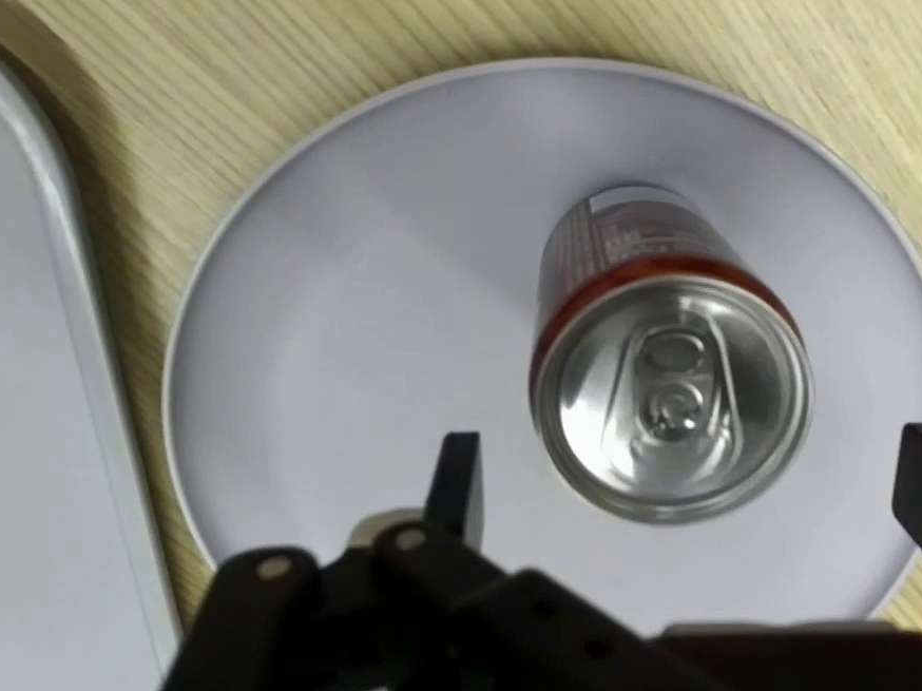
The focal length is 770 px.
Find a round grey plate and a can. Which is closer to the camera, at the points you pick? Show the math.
Round grey plate: pixel (348, 351), depth ≈ 26.2 cm
Can: pixel (671, 386), depth ≈ 14.8 cm
Compare the depths: 14.8 < 26.2
Closer: can
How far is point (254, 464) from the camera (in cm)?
27.8
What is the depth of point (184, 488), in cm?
26.9
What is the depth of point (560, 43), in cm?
22.1
